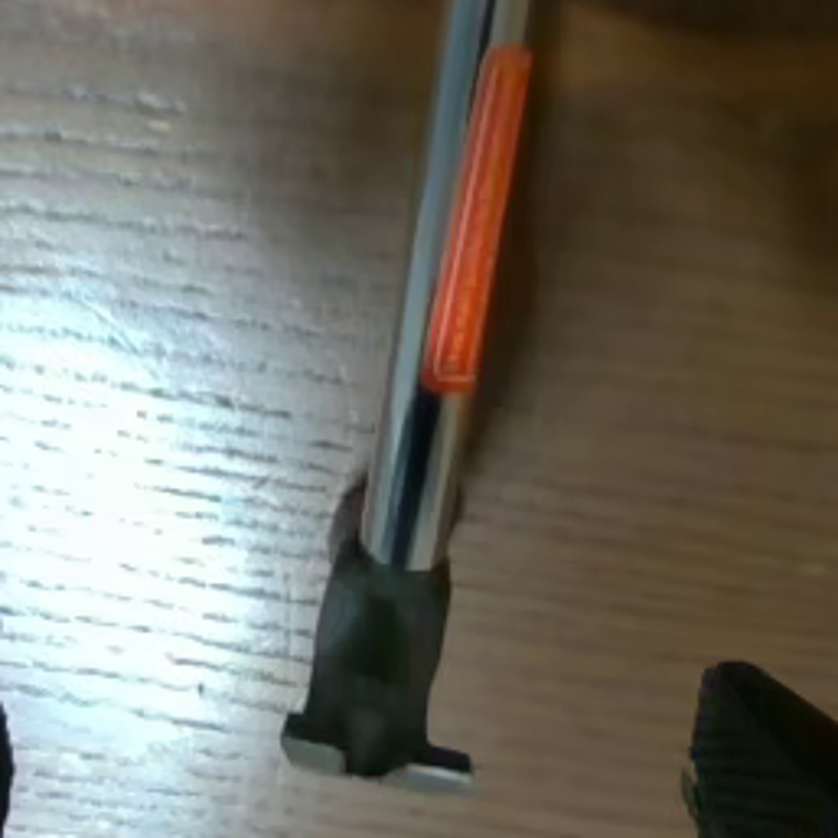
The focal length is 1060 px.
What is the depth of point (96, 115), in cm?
13.2
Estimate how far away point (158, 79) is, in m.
0.130
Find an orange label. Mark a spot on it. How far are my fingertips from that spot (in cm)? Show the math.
Where the fingertips would meet: pixel (340, 752), depth ≈ 9.5 cm
Orange label: pixel (507, 63), depth ≈ 10.2 cm
Ahead = object depth - fingertip depth = 10.2 - 9.5 = 0.7 cm
Right of the fingertips ≈ 1.6 cm
Down from the fingertips ≈ -6.4 cm
Distance = √(ahead² + right² + down²) = √(0.7² + 1.6² + (-6.4)²) = 6.6 cm
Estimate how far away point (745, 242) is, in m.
0.133
